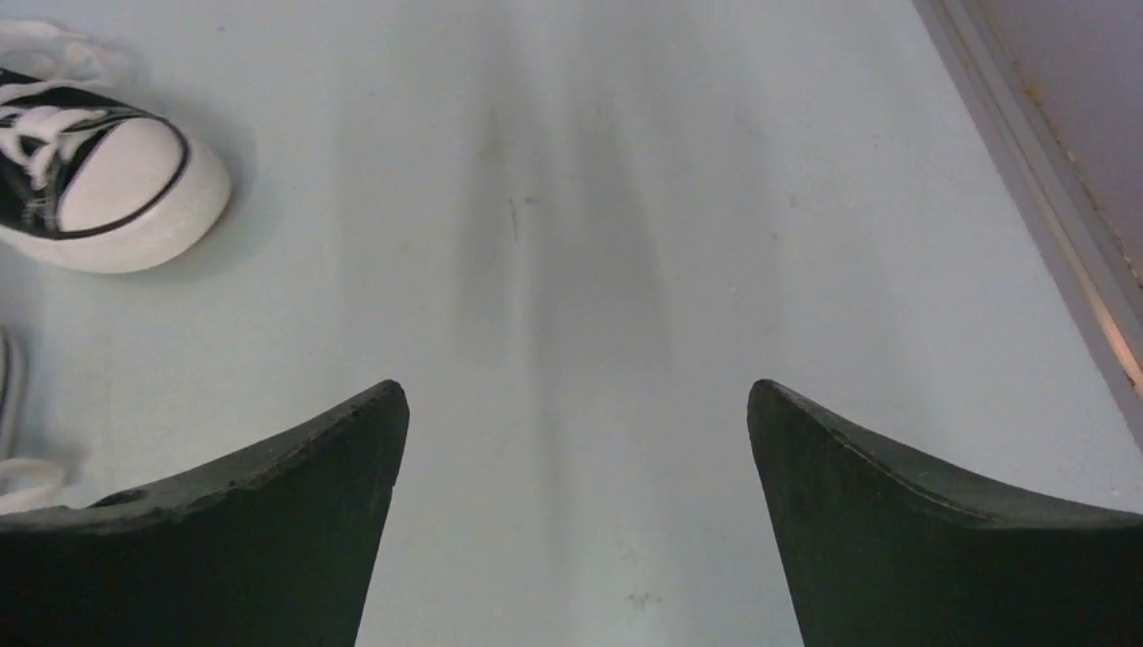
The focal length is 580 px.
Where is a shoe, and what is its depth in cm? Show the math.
Location: (112, 182)
Opposite edges: (89, 271), (120, 102)
Size in the image = sqrt((120 - 89)^2 + (271 - 102)^2) = 172 px
Physical size ≈ 8.6 cm
Distance = focal length * physical size / size in the image = 580 * 8.6 / 172 = 29.0 cm
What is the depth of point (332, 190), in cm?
30.6
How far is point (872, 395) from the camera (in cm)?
24.7
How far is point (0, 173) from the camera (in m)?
0.284
